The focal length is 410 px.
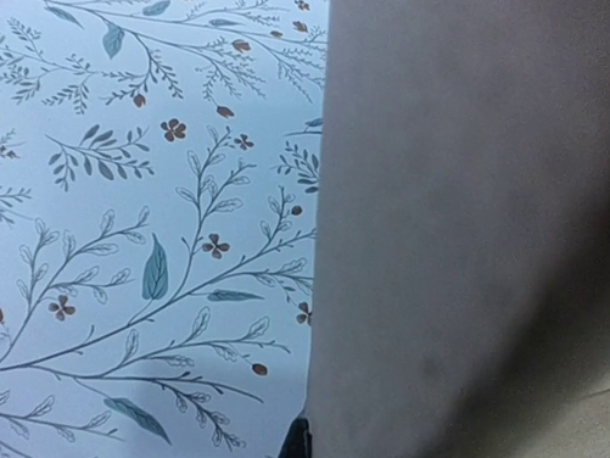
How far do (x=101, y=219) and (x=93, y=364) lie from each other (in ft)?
0.24

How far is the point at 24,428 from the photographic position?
0.14 meters

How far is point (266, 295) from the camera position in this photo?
0.722 ft

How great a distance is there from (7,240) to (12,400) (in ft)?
0.25

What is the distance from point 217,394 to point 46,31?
0.858 ft

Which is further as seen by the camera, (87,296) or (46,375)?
(87,296)

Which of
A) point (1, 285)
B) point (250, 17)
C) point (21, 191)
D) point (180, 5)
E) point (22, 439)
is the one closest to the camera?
point (22, 439)

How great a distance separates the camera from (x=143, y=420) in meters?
0.17

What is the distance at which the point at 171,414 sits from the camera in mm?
172

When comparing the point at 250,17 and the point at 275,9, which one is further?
the point at 275,9

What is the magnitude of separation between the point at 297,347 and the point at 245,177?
0.345 feet

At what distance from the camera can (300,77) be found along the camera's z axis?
311mm

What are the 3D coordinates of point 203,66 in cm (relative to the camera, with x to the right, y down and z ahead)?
(-7.3, -11.5, 27.5)

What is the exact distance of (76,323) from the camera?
0.17 metres

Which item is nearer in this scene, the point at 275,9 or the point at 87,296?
the point at 87,296

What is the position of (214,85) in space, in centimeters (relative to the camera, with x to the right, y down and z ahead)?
(-6.3, -9.8, 27.0)

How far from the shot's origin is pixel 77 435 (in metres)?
0.15

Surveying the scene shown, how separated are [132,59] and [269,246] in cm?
16.0

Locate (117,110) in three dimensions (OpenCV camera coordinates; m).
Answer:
(-0.115, -0.072, 0.230)

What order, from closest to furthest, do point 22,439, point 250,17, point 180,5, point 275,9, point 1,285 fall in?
point 22,439 < point 1,285 < point 180,5 < point 250,17 < point 275,9

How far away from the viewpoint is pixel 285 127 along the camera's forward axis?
281mm

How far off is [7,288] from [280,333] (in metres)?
0.14

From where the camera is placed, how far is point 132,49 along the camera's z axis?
10.03 inches
